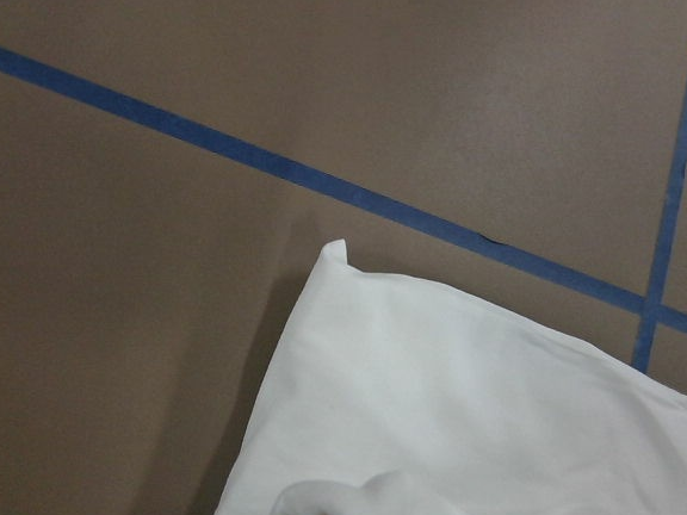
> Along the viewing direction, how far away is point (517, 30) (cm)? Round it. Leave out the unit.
30
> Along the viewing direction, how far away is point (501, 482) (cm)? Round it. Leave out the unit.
25
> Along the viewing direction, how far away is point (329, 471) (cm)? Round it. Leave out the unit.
23
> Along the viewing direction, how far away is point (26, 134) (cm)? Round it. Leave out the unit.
24
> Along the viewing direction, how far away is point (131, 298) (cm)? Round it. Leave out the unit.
24
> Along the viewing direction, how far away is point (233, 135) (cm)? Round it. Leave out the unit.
26
